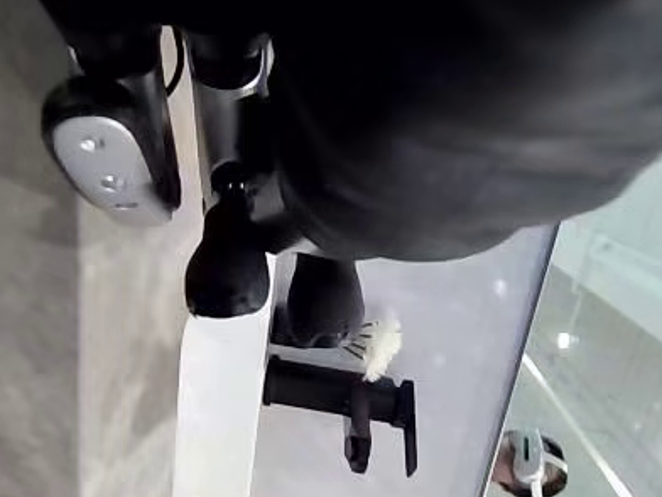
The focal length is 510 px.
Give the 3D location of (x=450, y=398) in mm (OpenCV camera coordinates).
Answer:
(144, 186, 632)

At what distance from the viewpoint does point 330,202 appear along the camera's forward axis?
0.268 feet

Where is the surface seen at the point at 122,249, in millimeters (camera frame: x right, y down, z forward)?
(-50, 0, 118)

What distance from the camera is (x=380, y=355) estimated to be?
1.917 ft

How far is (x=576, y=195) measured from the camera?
0.249 feet

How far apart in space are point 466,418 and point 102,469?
585mm

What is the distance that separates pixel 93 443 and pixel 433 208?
9.7 cm

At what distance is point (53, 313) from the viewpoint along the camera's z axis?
0.334 ft

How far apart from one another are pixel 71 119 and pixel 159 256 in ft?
0.21

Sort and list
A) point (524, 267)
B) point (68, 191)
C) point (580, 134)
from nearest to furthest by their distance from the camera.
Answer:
point (580, 134) < point (68, 191) < point (524, 267)

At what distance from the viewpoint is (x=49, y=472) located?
4.40 inches

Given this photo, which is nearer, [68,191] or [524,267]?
[68,191]

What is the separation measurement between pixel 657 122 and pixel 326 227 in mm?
48

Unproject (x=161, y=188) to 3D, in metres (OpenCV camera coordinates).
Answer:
(-0.035, -0.012, 0.102)

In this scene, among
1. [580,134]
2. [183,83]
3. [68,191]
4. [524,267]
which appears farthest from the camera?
[524,267]

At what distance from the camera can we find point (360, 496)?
0.67 metres

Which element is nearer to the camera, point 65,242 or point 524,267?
point 65,242

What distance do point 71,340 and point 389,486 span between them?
642 millimetres

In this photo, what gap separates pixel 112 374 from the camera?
0.12m

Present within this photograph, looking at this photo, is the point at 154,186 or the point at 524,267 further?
the point at 524,267

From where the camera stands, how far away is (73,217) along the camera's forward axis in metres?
0.10

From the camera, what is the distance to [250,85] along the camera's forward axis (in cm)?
10.0
